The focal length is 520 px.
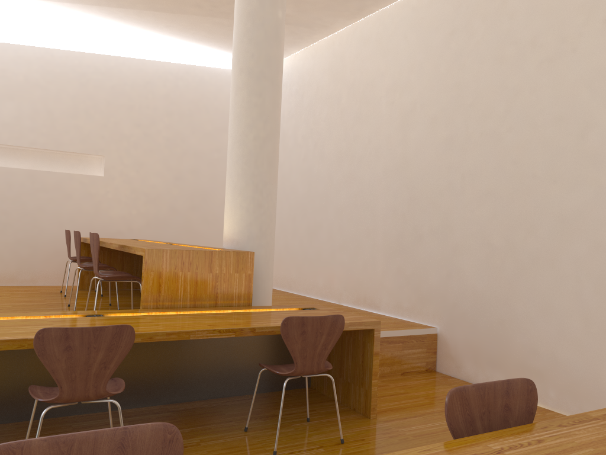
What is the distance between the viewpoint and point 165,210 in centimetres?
704

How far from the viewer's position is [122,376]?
320 centimetres

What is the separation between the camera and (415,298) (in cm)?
482

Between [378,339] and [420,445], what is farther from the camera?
[378,339]

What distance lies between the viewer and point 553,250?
3.64 metres

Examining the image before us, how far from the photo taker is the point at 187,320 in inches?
116

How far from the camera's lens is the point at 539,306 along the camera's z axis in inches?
146

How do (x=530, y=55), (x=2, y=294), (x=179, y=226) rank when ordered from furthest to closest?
(x=179, y=226) > (x=2, y=294) > (x=530, y=55)

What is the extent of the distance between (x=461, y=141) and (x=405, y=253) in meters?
1.17

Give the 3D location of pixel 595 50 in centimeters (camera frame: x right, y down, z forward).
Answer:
(193, -117, 345)

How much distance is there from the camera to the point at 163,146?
23.0 feet

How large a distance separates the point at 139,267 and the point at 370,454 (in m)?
4.40

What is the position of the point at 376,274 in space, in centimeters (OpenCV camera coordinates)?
(75, 48, 533)

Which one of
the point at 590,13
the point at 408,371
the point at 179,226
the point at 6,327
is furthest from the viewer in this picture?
the point at 179,226

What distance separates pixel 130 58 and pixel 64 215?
2.18m

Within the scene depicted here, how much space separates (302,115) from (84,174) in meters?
2.90

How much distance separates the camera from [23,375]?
9.63 feet

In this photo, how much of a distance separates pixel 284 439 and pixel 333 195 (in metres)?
3.62

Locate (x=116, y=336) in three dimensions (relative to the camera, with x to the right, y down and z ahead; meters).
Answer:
(-0.78, 0.46, 2.21)

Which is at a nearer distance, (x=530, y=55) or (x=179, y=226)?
(x=530, y=55)

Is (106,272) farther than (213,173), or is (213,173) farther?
(213,173)

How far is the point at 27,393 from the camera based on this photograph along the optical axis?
294 cm

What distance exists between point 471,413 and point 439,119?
3.57 meters
